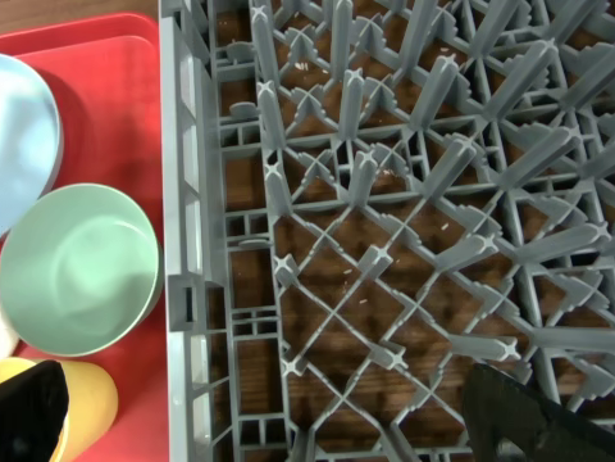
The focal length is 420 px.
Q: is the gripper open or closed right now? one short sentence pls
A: The gripper is open, with its two dark fingers spread far apart.
Q: Which is farther out, the rack at (434,193) or pixel (531,393)?
A: the rack at (434,193)
Q: Of pixel (146,389) and pixel (82,71), which is a longer way from the camera?
A: pixel (82,71)
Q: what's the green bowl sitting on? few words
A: the red tray
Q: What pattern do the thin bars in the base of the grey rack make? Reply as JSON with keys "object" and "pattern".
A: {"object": "grey rack", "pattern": "criss-cross diagonal lattice"}
Q: Range to pixel (345,54), in cm?
A: roughly 29.5 centimetres
